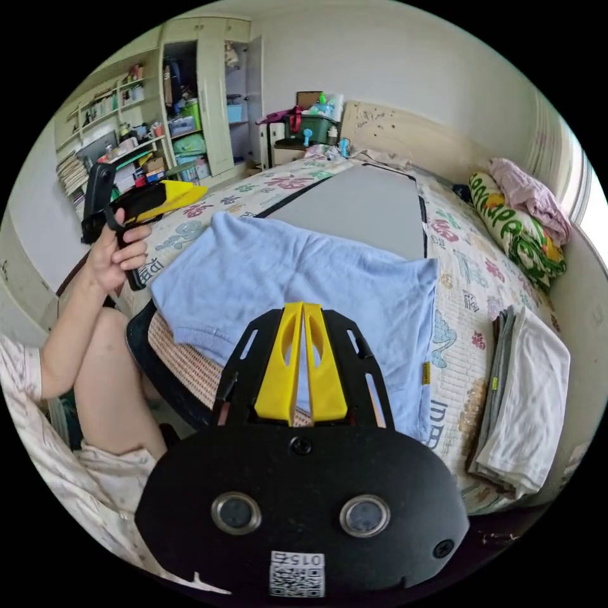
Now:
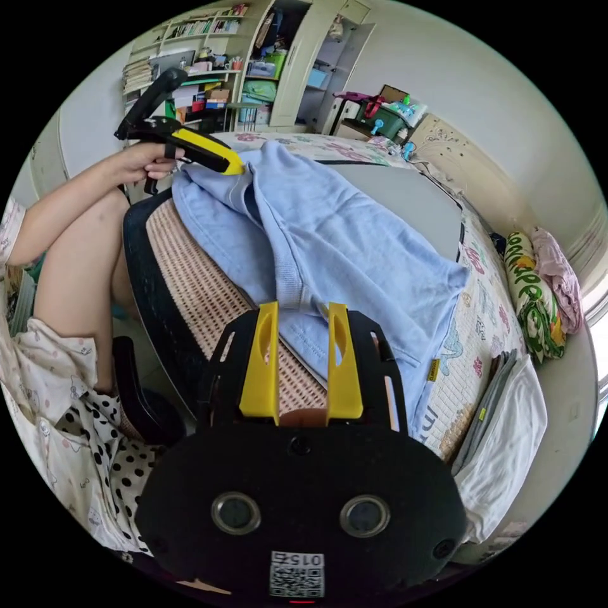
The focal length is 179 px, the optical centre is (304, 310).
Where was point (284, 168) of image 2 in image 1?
[237, 242]
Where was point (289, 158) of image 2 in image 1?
[238, 227]
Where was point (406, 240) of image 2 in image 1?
[366, 264]
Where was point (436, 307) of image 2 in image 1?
[412, 317]
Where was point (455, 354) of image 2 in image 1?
[449, 342]
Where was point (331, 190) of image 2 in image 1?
[284, 248]
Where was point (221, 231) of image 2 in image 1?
[212, 335]
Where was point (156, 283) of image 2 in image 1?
[182, 393]
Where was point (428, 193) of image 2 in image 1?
[377, 185]
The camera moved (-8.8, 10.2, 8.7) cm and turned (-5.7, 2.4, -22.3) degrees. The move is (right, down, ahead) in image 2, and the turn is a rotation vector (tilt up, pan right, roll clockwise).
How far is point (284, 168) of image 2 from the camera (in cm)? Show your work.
Match in image 1: (237, 242)
Lens distortion: too large to triangulate
Depth: about 55.4 cm
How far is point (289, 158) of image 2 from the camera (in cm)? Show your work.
Match in image 1: (238, 227)
Lens distortion: too large to triangulate
Depth: about 60.0 cm
